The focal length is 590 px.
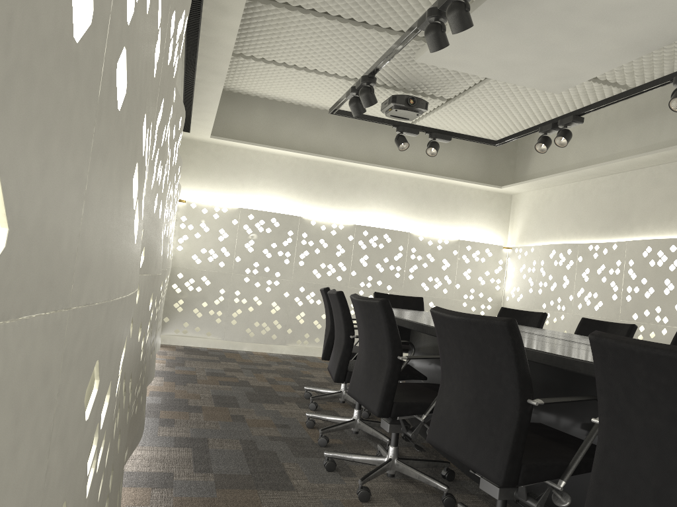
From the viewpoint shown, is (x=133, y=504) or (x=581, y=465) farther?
(x=133, y=504)

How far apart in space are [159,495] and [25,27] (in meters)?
2.03

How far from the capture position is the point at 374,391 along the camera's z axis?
7.47 feet

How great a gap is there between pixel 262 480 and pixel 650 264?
361 centimetres

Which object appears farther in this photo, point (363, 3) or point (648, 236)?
point (648, 236)

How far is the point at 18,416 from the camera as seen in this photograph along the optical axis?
0.32 metres

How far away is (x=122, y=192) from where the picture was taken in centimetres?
53

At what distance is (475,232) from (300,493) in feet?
15.9

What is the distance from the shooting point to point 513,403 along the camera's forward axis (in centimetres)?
158

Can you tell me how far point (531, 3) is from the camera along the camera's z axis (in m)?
2.66

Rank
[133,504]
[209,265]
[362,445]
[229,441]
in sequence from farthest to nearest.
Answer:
[209,265] → [362,445] → [229,441] → [133,504]

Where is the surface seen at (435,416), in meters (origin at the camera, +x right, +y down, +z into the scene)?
(0.32, 0.53, 1.91)

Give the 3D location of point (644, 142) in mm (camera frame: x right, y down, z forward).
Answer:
(2534, -921, 4848)

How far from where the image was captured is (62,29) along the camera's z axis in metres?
0.30

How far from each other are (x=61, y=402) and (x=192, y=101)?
14.2ft

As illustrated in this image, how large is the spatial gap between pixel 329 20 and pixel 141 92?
137 inches

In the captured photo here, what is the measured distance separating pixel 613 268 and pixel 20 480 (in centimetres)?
522

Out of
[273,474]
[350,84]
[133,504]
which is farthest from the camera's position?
[350,84]

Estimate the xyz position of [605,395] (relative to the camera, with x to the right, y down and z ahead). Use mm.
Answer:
(604, 321, 1327)

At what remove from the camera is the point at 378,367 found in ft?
7.51

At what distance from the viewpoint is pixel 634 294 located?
4.66 m

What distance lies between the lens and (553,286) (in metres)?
5.67

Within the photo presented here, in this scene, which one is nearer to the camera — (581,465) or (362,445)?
(581,465)
